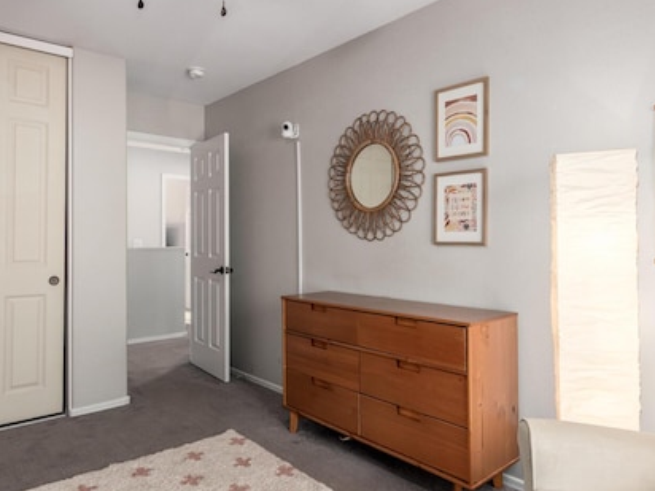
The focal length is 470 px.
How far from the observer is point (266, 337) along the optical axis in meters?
3.83

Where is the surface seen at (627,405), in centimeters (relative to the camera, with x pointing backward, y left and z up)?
(-167, -105, -56)

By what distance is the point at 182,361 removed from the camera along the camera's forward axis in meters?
4.60

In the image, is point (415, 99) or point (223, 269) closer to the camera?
point (415, 99)

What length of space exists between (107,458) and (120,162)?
1.96 m

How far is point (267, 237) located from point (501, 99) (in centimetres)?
213

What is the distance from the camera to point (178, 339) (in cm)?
560

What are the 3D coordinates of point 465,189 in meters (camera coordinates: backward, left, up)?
(-2.44, -0.71, 0.29)

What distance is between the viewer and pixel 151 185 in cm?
623

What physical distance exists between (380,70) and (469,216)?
3.63 ft

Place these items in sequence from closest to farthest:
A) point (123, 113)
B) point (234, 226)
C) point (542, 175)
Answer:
point (542, 175) → point (123, 113) → point (234, 226)

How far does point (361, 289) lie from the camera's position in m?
3.06

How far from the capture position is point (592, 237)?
5.59 feet

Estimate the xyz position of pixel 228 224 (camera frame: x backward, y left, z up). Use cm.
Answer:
(-384, 81, 17)

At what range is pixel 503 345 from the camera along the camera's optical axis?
2154 millimetres

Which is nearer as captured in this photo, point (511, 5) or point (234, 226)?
point (511, 5)

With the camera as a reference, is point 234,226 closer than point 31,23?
No

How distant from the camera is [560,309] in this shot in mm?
1745

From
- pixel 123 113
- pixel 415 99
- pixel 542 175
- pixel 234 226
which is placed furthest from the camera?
pixel 234 226

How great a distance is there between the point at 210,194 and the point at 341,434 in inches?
89.3

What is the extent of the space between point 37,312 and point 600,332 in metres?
3.21

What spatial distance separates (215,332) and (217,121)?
75.9 inches

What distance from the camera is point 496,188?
232 cm
